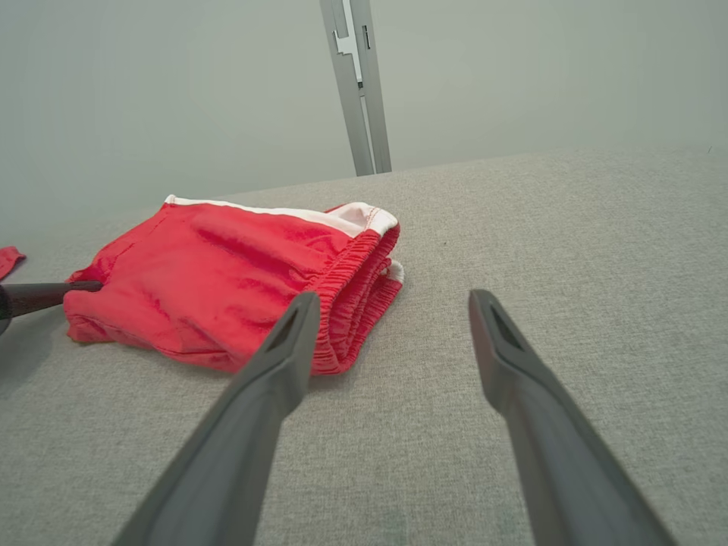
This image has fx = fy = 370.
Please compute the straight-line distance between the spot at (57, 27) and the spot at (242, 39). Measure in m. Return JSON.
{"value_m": 0.325}

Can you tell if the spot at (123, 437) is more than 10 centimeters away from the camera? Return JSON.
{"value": true}

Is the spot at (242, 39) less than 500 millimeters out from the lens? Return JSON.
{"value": false}

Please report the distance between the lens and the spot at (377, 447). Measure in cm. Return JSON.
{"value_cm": 18.6}

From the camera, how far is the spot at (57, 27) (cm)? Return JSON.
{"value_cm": 63.7}

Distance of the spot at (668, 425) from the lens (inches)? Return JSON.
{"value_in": 6.6}

